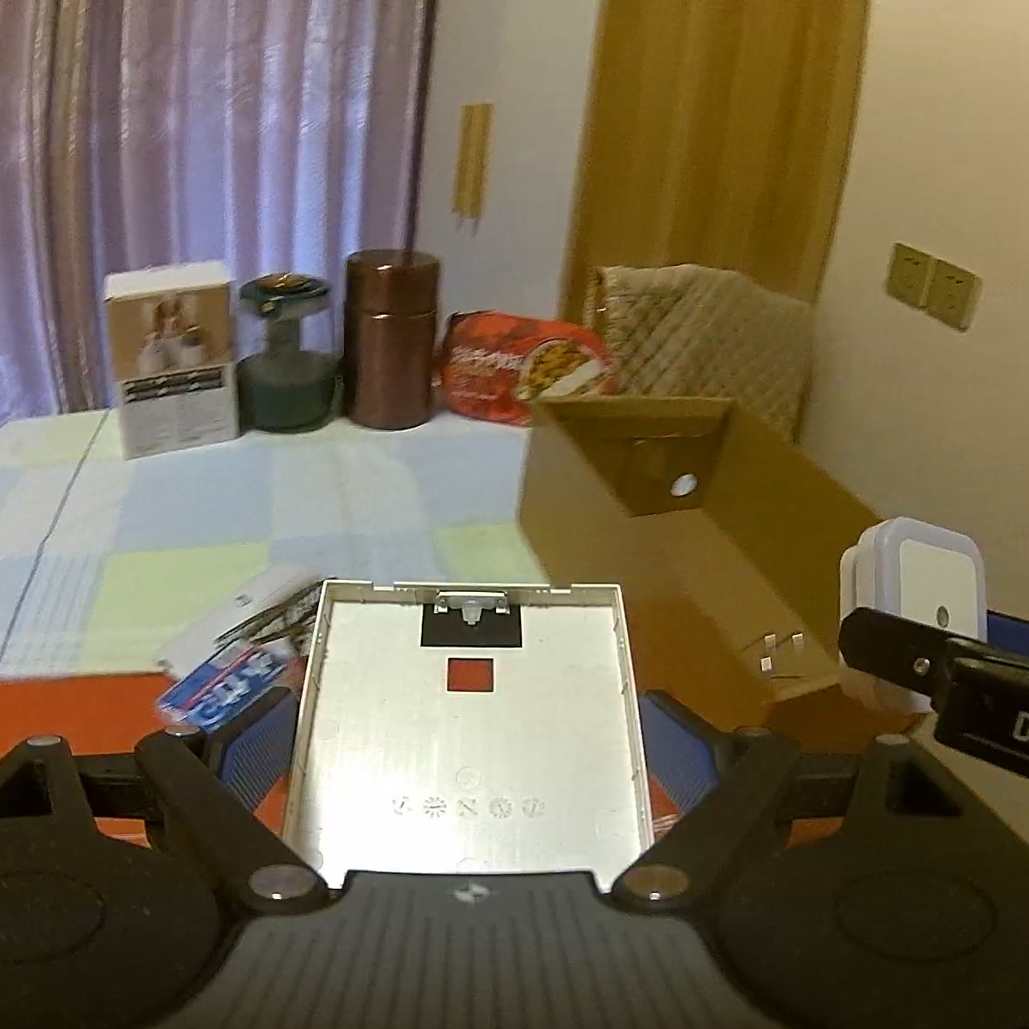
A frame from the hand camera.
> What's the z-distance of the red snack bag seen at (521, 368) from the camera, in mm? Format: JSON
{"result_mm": 742}
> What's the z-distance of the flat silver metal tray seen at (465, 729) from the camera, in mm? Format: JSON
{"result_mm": 154}
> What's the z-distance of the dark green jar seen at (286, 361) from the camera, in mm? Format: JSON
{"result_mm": 662}
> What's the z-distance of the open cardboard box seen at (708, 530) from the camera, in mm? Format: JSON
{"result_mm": 623}
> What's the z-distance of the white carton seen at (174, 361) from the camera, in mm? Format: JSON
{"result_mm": 591}
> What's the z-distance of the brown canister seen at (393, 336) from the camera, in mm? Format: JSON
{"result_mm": 676}
